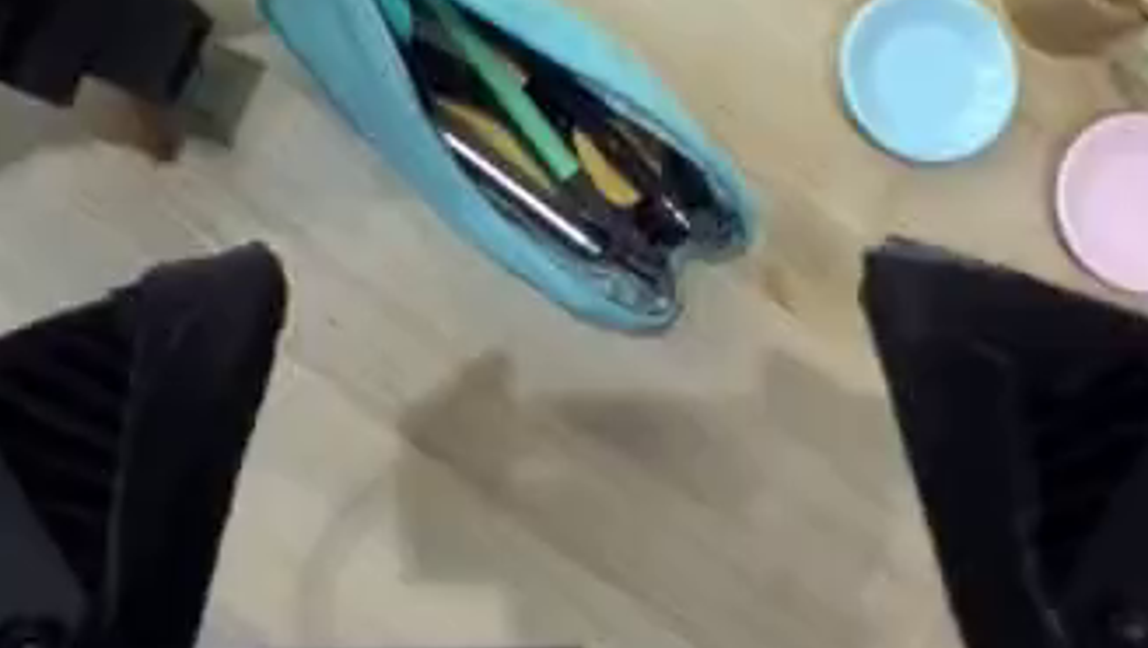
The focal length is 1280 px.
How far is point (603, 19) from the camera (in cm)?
55.9
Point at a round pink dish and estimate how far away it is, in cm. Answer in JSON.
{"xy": [1146, 201], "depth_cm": 56.4}
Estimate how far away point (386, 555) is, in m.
0.520
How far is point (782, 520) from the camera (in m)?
0.537
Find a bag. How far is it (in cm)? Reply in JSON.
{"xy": [446, 50], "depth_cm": 51.7}
